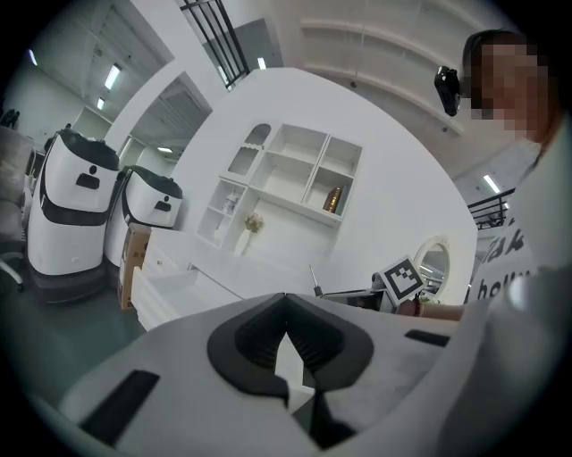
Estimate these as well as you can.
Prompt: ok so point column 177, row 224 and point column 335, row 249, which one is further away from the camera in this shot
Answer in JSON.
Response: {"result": "point column 177, row 224"}

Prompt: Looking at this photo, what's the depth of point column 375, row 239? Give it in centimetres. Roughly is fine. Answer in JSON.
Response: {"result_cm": 99}

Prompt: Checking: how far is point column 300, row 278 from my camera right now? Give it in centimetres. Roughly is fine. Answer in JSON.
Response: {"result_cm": 103}

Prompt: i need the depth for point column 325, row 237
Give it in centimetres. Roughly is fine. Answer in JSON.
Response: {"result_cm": 105}

